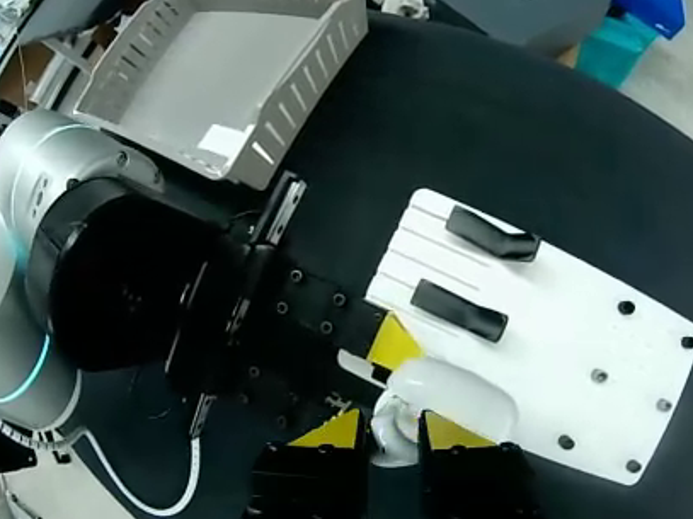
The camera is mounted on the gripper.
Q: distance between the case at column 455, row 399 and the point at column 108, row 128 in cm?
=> It's about 42.5cm.
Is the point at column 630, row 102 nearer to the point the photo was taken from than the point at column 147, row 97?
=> Yes
